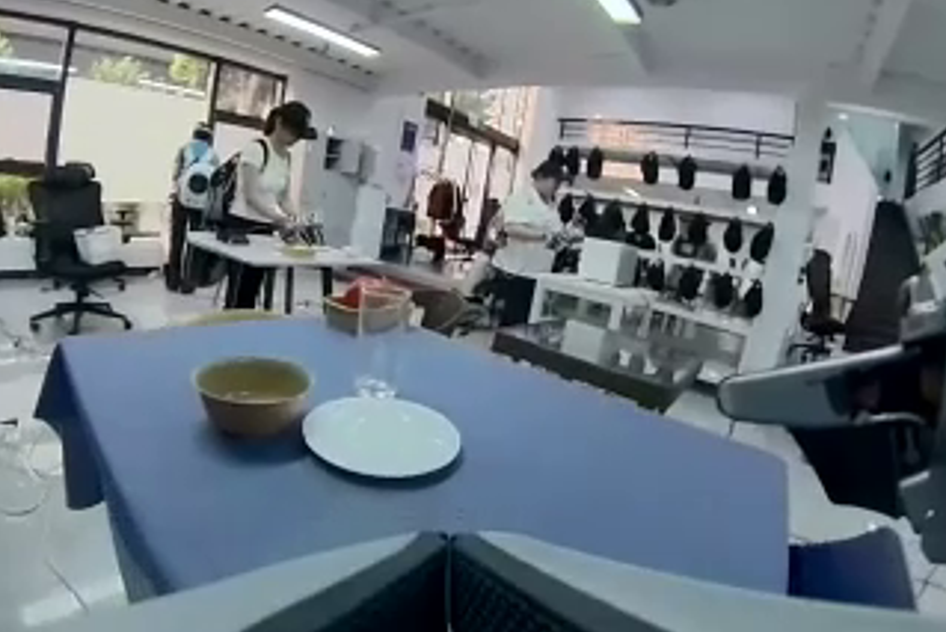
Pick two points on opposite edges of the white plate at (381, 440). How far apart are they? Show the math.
Actual size ≈ 14.5 cm
Edge pixels: (306, 439), (458, 439)
Size in pixels = 458 - 306 = 152 px
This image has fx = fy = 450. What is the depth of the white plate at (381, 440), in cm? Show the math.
Distance from the camera = focal length × actual size / size in pixels = 450 × 14.5 / 152 = 42.9 cm
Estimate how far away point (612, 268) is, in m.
2.62
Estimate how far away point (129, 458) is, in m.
0.32
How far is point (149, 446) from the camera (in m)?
0.34
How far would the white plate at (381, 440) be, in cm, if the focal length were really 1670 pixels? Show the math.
Distance from the camera = focal length × actual size / size in pixels = 1670 × 14.5 / 152 = 159.3 cm
